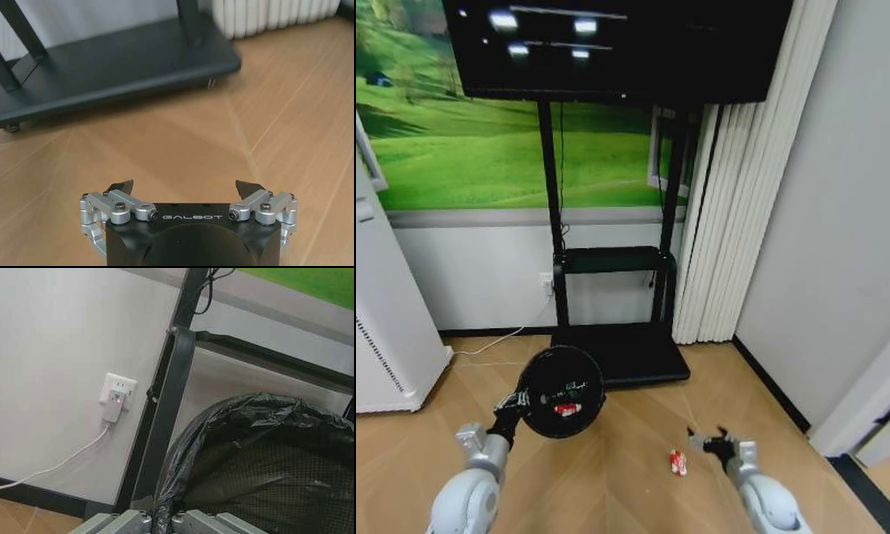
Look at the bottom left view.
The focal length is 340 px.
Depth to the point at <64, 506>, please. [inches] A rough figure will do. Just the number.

37

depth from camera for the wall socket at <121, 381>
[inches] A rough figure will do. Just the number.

35

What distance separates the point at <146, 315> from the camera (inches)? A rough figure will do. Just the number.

35

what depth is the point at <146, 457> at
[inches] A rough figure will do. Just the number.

25

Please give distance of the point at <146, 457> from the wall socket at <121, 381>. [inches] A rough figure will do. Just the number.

12

